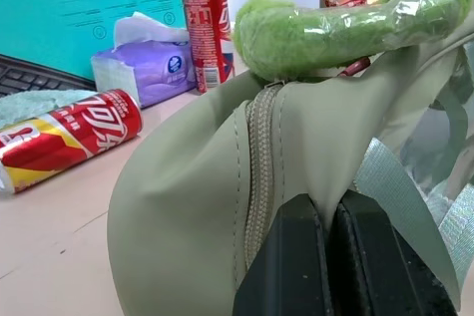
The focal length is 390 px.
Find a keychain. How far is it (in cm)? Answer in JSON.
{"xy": [348, 30], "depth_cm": 11.1}
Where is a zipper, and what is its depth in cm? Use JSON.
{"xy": [258, 172], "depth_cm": 11.2}
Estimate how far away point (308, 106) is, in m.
0.11
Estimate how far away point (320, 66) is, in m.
0.12
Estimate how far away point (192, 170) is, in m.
0.12
